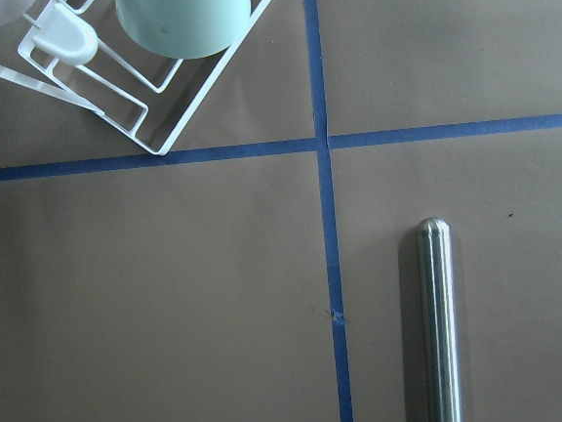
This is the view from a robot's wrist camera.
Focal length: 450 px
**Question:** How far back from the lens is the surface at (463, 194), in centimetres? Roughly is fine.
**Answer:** ~34 cm

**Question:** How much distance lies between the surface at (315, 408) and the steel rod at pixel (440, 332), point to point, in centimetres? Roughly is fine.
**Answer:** ~11 cm

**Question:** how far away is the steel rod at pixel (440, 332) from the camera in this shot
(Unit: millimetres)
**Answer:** ~332 mm

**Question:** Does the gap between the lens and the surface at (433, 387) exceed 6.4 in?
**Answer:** yes

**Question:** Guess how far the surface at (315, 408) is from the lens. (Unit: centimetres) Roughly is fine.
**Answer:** ~36 cm

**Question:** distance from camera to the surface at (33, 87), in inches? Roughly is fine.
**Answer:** ~11 in

